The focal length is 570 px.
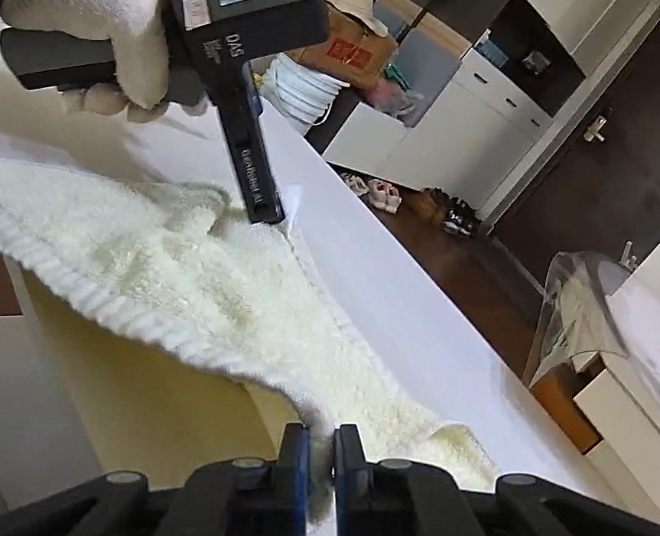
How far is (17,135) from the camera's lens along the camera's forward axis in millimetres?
304

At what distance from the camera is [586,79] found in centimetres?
315.0

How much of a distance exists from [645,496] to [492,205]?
3.279 m

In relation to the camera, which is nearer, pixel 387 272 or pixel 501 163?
pixel 387 272

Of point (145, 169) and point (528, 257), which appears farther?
point (528, 257)

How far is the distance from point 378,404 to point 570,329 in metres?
0.296

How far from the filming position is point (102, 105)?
1.007ft

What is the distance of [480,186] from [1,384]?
3.189 metres

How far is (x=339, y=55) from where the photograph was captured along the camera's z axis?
6.859ft

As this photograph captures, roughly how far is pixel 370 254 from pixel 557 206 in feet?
10.555

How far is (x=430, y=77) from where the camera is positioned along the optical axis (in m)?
2.477

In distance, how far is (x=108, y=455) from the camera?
0.188 meters

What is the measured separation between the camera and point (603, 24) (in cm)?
278.0

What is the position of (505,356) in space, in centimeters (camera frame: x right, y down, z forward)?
(74.7, 37.0, 231.7)

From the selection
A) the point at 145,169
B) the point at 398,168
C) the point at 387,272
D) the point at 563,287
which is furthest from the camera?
the point at 398,168

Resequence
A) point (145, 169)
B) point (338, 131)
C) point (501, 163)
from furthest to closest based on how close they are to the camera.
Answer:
point (501, 163) → point (338, 131) → point (145, 169)

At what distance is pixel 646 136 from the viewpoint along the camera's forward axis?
9.878ft

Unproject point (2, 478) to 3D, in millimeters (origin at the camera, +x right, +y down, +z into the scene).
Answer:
(-329, 207, 472)

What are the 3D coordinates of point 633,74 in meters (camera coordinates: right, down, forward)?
(1.913, -1.247, 3.073)

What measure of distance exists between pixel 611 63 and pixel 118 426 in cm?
365.9

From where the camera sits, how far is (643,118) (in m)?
3.026

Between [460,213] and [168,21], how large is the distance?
10.161ft

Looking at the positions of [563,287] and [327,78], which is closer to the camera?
[563,287]
